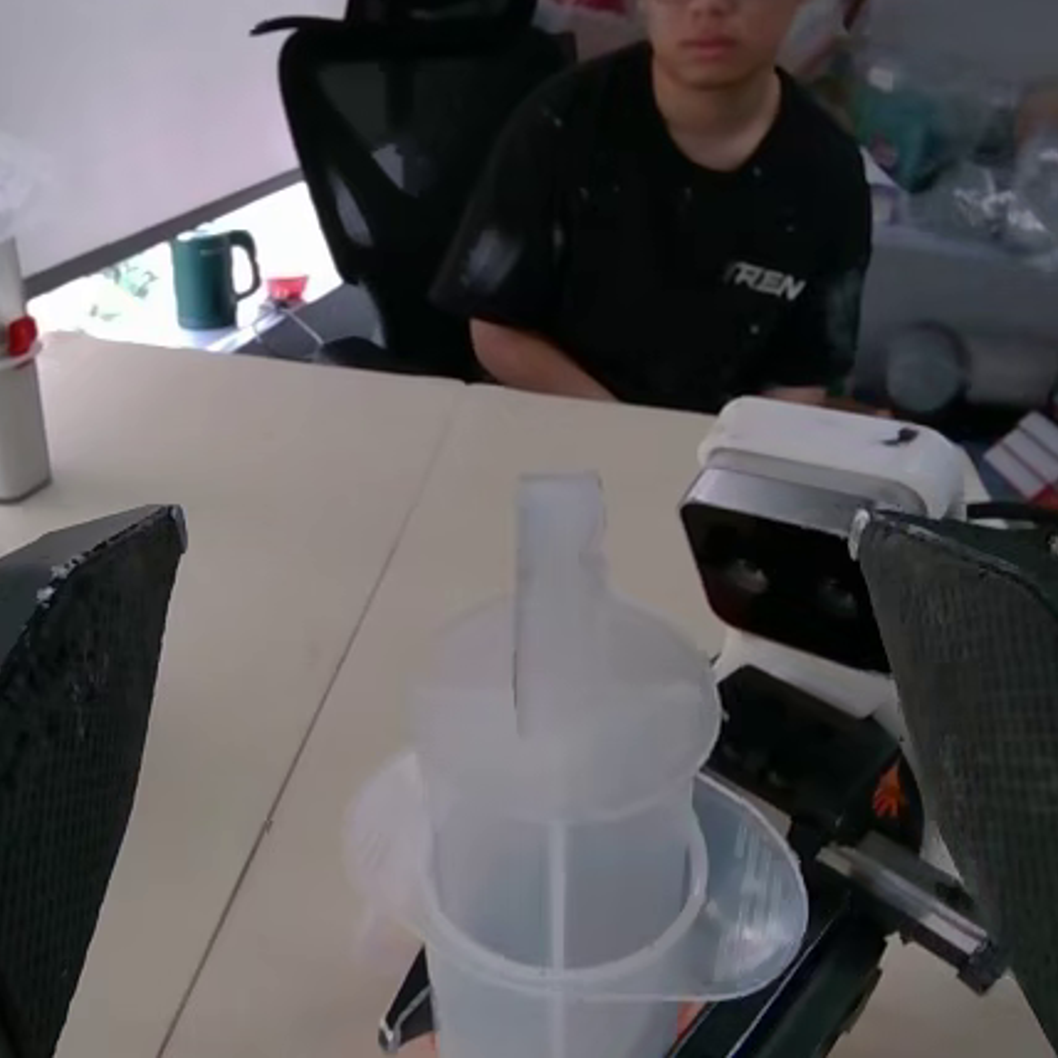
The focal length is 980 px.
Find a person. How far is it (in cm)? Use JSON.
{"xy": [698, 169], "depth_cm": 101.4}
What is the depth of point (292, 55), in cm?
120.9
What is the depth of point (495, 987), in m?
0.14
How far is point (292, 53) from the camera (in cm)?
120.9
